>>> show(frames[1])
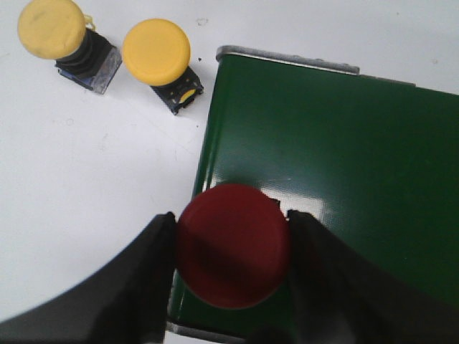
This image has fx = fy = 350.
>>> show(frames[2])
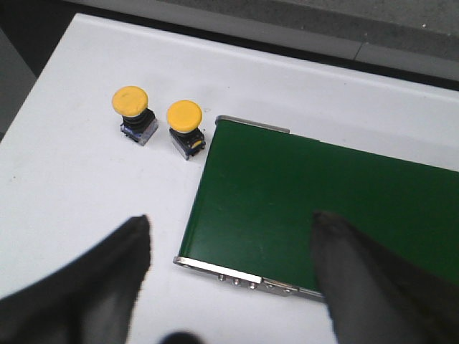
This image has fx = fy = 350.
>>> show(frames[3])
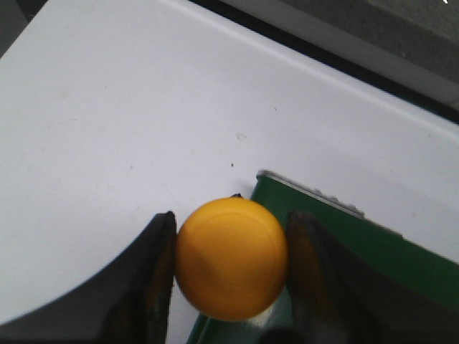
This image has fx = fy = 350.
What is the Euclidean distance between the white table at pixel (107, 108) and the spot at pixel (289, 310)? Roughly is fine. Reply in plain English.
Around 23 cm, point to point.
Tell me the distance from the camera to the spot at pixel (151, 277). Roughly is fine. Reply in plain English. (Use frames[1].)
Its depth is about 9 cm.
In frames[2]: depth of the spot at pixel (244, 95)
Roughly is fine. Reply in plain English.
Somewhere near 47 cm.
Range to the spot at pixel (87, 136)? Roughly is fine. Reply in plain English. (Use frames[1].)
It's 26 cm away.
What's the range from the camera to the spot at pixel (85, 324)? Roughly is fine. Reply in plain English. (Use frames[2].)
7 cm, roughly.
